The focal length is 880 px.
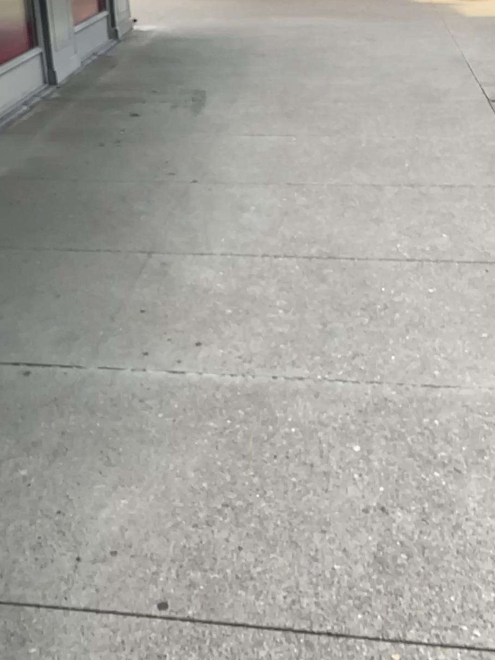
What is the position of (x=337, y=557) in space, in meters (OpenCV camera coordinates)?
(0.21, 0.55, 2.15)

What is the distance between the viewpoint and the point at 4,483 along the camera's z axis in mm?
2424

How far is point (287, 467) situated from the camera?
2492 millimetres

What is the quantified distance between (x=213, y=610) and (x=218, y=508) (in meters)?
0.38

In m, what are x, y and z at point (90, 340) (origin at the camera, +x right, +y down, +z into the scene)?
(-0.57, 0.04, 3.21)

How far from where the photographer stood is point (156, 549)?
2177 mm

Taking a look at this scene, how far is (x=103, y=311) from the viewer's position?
11.3 ft

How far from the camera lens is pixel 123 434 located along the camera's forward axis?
265cm

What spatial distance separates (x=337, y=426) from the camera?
2.68 meters

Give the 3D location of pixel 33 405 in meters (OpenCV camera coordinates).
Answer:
(-0.68, 0.24, 2.80)

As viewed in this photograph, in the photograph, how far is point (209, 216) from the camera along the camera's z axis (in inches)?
174

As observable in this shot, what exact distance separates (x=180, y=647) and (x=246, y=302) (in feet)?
5.91

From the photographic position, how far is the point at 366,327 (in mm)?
3292

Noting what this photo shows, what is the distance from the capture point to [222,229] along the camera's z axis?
14.0 feet
